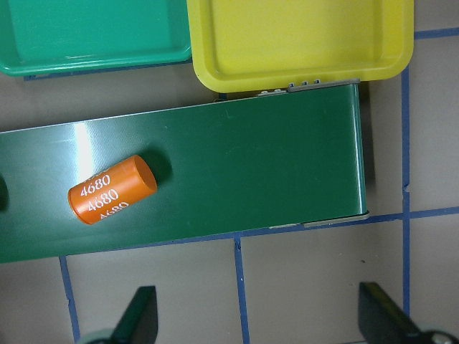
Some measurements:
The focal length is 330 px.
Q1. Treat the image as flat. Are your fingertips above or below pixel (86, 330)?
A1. The fingertips appear above pixel (86, 330) in the image.

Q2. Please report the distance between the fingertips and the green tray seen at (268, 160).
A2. 23.2 cm from the fingertips.

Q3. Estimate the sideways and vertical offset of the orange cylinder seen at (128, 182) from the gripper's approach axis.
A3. It's 12.1 cm to the left and 2.5 cm up in the gripper's frame.

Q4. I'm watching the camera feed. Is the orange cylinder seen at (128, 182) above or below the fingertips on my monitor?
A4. In the 2D image, the orange cylinder seen at (128, 182) is above the fingertips.

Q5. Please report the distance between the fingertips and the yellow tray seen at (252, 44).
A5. 34.2 cm from the fingertips.

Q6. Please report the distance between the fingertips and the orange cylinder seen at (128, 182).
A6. 23.2 cm from the fingertips.

